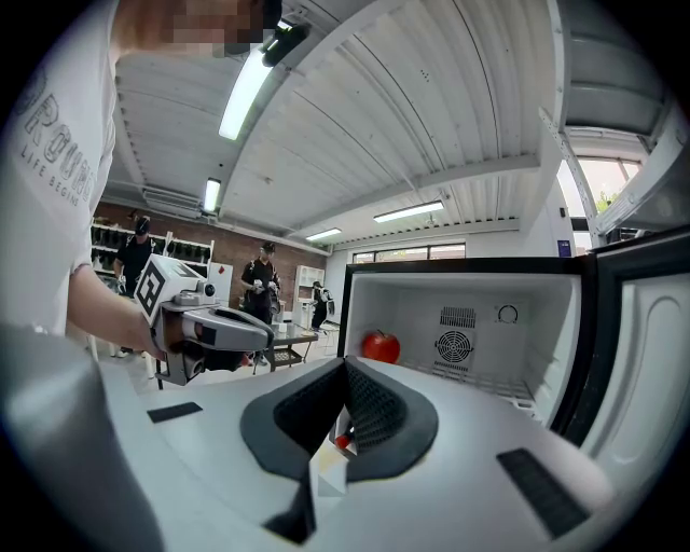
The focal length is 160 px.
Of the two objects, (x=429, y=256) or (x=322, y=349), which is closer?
(x=322, y=349)

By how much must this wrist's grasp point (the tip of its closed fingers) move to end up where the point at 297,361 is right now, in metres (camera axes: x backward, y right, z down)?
(-1.697, -0.572, 0.997)

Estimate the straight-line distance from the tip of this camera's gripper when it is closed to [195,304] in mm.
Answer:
193

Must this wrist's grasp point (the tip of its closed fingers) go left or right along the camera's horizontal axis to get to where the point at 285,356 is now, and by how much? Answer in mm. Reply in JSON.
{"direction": "left", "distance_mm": 721}

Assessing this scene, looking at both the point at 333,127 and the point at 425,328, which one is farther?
the point at 333,127

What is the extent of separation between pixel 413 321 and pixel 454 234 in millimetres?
3770

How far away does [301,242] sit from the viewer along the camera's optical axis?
4.79 metres

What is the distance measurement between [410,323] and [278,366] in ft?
5.60

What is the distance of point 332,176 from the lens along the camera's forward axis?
2295 millimetres

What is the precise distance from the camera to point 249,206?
129.08 inches

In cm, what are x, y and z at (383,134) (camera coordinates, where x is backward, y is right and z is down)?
(-143.7, 42.5, -155.6)

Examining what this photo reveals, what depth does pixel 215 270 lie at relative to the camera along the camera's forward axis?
3.14 m

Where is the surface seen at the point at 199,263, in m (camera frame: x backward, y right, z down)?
(-2.890, -3.187, -0.260)

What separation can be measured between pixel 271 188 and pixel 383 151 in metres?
2.08

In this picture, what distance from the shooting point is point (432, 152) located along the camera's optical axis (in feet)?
5.06

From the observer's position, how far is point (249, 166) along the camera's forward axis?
2.04 m

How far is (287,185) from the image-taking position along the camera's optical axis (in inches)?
102.07

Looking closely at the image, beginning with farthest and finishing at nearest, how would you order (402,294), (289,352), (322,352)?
(322,352) → (289,352) → (402,294)

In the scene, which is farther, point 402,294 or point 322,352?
point 322,352

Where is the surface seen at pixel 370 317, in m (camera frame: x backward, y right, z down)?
(-0.371, 0.060, 0.099)

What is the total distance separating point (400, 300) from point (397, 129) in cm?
189.3

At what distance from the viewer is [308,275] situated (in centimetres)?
497.2

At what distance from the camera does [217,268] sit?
10.416 feet

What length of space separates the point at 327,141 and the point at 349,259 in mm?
3416

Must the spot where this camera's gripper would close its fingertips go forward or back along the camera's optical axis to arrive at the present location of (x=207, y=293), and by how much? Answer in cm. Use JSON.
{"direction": "forward", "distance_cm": 8.0}

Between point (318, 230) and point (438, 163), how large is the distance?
319.2 centimetres

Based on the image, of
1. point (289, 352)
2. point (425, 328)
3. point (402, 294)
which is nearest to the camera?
point (425, 328)
